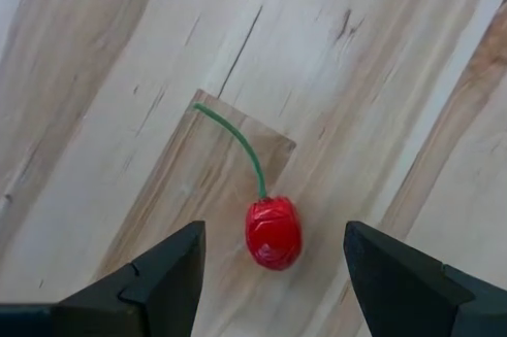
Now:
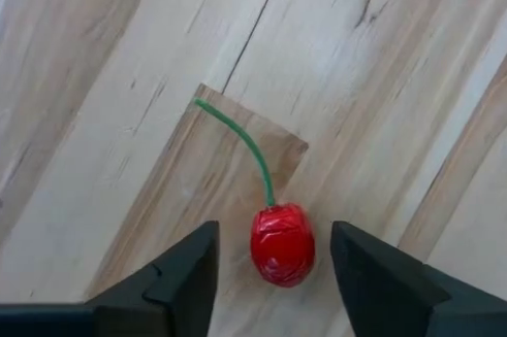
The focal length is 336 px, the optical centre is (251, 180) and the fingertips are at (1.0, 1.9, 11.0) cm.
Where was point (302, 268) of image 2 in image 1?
[291, 252]
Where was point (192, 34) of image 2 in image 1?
[190, 45]
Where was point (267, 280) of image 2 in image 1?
[261, 264]
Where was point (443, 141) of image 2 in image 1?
[414, 141]
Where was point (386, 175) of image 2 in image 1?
[365, 171]
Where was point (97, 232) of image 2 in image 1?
[103, 223]
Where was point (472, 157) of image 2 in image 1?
[438, 155]
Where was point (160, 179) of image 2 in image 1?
[162, 176]
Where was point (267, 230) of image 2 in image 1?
[260, 219]
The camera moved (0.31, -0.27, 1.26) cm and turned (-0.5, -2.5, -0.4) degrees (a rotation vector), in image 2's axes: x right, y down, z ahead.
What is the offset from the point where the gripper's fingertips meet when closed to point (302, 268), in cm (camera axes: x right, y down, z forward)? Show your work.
In image 1: (291, 252)
Lens distortion: small
With the camera's turn undone = (291, 252) rotated by (0.5, 2.5, 0.4) degrees = (305, 250)
Disparity in y = 250 − 268 = -18 px
Pixels from centre = 250 − 180 = 70 px
Depth = (focal length × move down − pixels from centre × move ahead) / disparity = (336 × (-0.27) − 70 × 1.26) / (-18) = (-90.72 − 88.2) / (-18) = -178.92 / (-18) = 9.9 cm
Right of the camera = (x − centre x) × depth / focal length = (302 − 251) × 9.9 / 336 = 1.5 cm
Down from the camera = (y − centre y) × depth / focal length = (268 − 180) × 9.9 / 336 = 2.6 cm
From the fingertips = (right, down, depth) − fingertips = (1.5, 2.6, 9.9) − (1.0, 1.9, 11.0) = (0.5, 0.7, -1.1) cm
Is that point where the fingertips would close? yes
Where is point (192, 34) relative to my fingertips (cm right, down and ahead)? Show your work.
In image 1: (190, 45)
Lens distortion: small
With the camera's turn undone = (190, 45) rotated by (0.5, 2.5, 0.4) degrees = (206, 42)
Disparity in x = 206 − 192 = 14 px
Pixels from centre = 206 − 251 = -45 px
Depth = (focal length × move right − pixels from centre × move ahead) / disparity = (336 × 0.31 − (-45) × 1.26) / 14 = (104.16 − (-56.7)) / 14 = 160.86 / 14 = 11.5 cm
Right of the camera = (x − centre x) × depth / focal length = (192 − 251) × 11.5 / 336 = -2.0 cm
Down from the camera = (y − centre y) × depth / focal length = (34 − 180) × 11.5 / 336 = -5.0 cm
From the fingertips = (right, down, depth) − fingertips = (-2.0, -5.0, 11.5) − (1.0, 1.9, 11.0) = (-3.0, -6.9, 0.5) cm
Is that point where the fingertips would close? no
